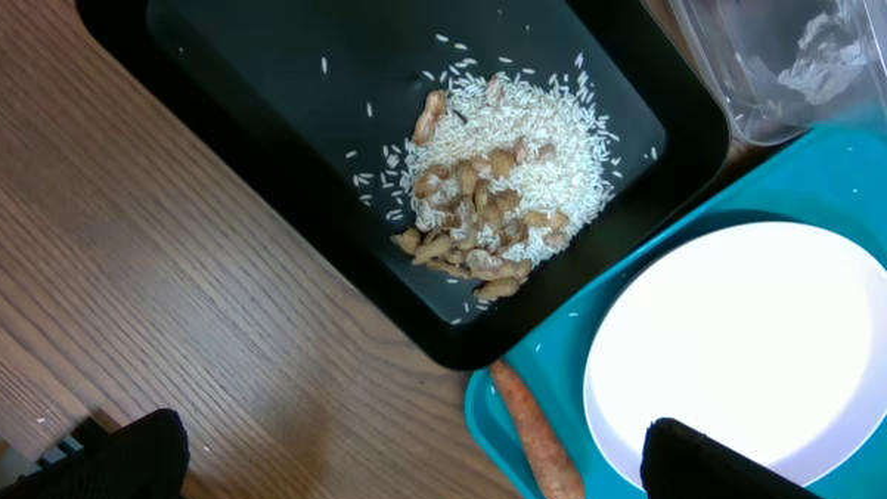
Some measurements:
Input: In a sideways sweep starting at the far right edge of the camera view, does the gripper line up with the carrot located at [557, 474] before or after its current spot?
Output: Before.
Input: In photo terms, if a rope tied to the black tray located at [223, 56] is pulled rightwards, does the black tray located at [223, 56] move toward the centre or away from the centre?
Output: Toward the centre.
